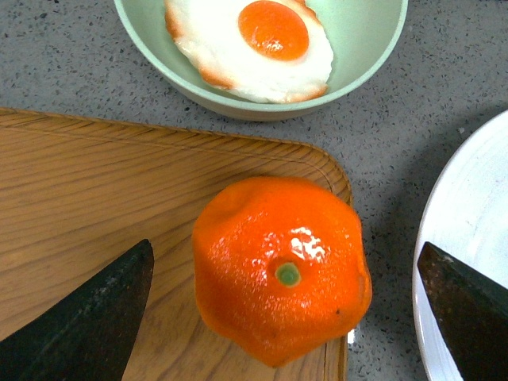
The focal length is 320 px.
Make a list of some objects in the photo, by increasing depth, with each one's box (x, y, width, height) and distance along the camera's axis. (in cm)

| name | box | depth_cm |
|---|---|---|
| orange tomato | [192, 177, 180, 190] | 9.8 |
| brown wooden tray | [0, 109, 352, 272] | 15.6 |
| white plate | [413, 111, 95, 270] | 15.8 |
| fried egg | [164, 0, 169, 103] | 16.3 |
| green bowl | [115, 0, 293, 121] | 16.3 |

